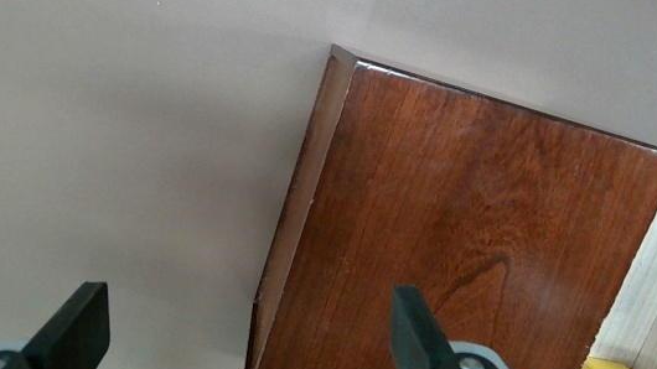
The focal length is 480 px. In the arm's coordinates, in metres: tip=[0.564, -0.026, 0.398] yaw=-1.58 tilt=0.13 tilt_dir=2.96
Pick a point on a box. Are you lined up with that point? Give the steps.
Box: pixel (461, 234)
Where the gripper would land: (279, 93)
Error right in the picture ≈ 0.144 m
Error up in the picture ≈ -0.076 m
Picture right, in the arm's axes = (cos(yaw), sin(yaw)) = (cos(-1.58), sin(-1.58)) = (-0.009, -1.000)
Picture up, in the arm's axes = (-sin(yaw), cos(yaw)) = (1.000, -0.009)
Move = error right × picture right + error up × picture up = 0.144 × (-0.009, -1.000) + (-0.076) × (1.000, -0.009) = (-0.077, -0.143) m
Goal = tip + move = (0.564, -0.026) + (-0.077, -0.143) = (0.487, -0.169) m
Distance to move = √((-0.077)² + (-0.143)²) = 0.162 m
Lined up (within 0.02 m)? 0.162 ≥ 0.02, so no
